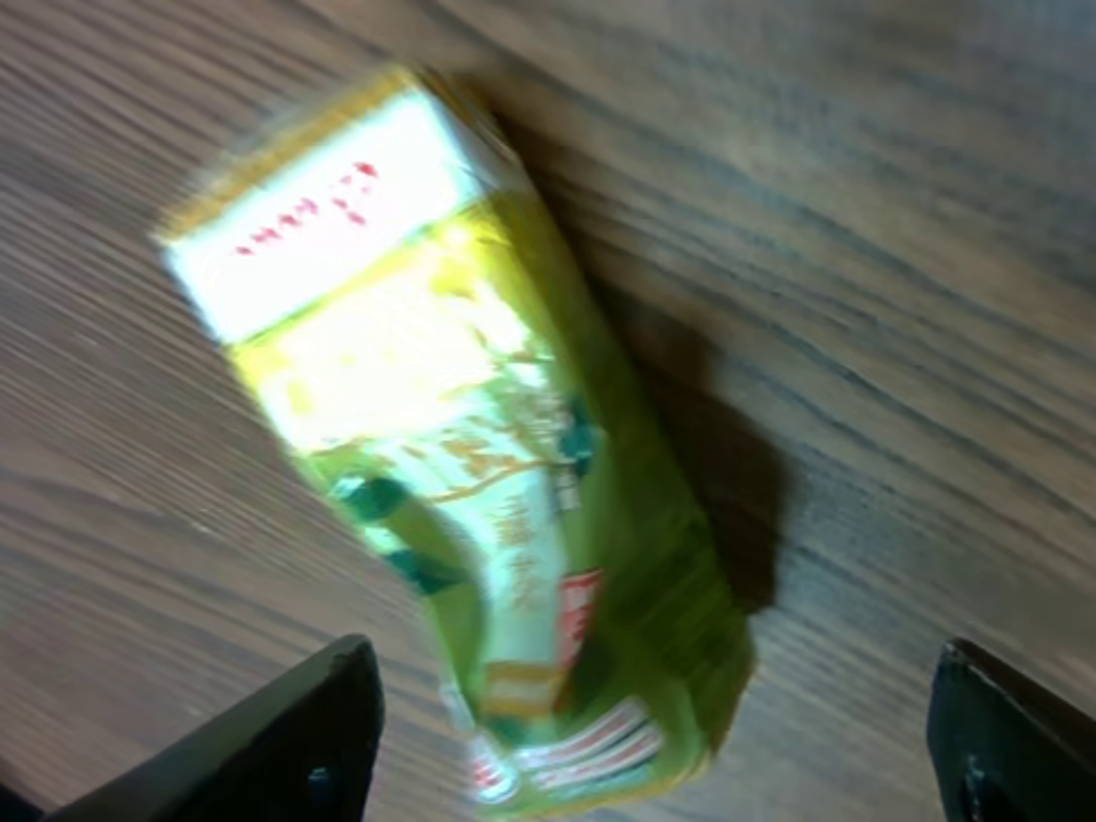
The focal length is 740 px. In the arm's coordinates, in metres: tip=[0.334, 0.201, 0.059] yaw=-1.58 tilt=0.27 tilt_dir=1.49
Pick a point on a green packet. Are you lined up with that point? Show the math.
Green packet: pixel (366, 252)
Spot straight below the gripper: (737, 454)
Error right in the picture ≈ -0.045 m
Error up in the picture ≈ 0.049 m
Picture right, in the arm's axes = (cos(yaw), sin(yaw)) = (cos(-1.58), sin(-1.58)) = (-0.009, -1.000)
Picture up, in the arm's axes = (-sin(yaw), cos(yaw)) = (1.000, -0.009)
Move = error right * picture right + error up * picture up = -0.045 * (-0.009, -1.000) + 0.049 * (1.000, -0.009) = (0.049, 0.045) m
New position = tip + move = (0.334, 0.201) + (0.049, 0.045) = (0.383, 0.246) m
Length of the move = sqrt(0.049^2 + 0.045^2) = 0.067 m
Lined up (within 0.02 m)? 0.067 >= 0.02, so no
